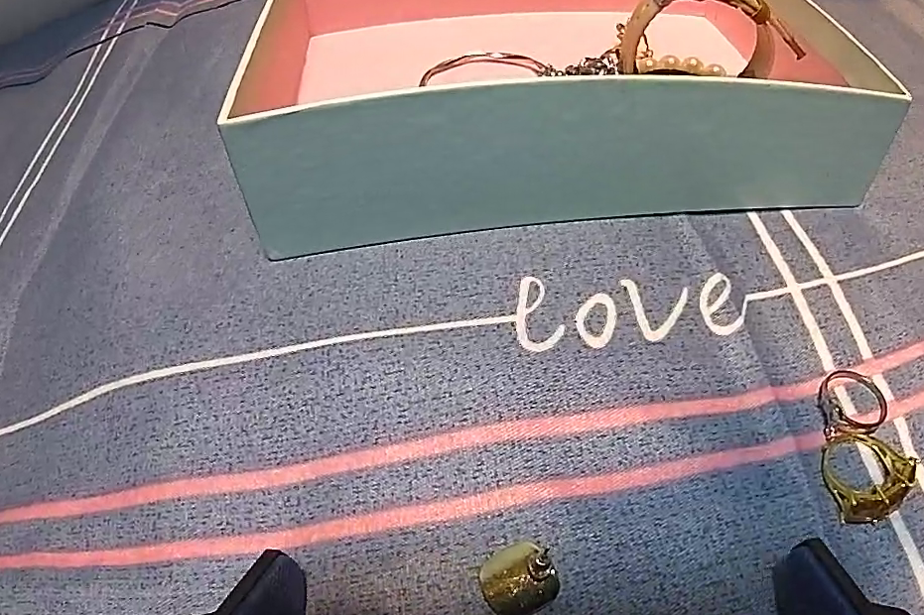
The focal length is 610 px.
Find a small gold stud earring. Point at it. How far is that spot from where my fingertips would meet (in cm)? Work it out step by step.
Where the fingertips would meet: at (545, 535), depth ≈ 13.1 cm
Small gold stud earring: at (519, 582), depth ≈ 11.1 cm
Forward = object depth - fingertip depth = 11.1 - 13.1 = -2.0 cm
Right of the fingertips ≈ -0.5 cm
Down from the fingertips ≈ 0.4 cm
Total distance = sqrt(forward^2 + right^2 + down^2) = sqrt((-2.0)^2 + (-0.5)^2 + 0.4^2) = 2.1 cm
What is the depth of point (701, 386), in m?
0.145
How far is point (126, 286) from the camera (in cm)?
15.9
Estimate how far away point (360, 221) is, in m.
0.158
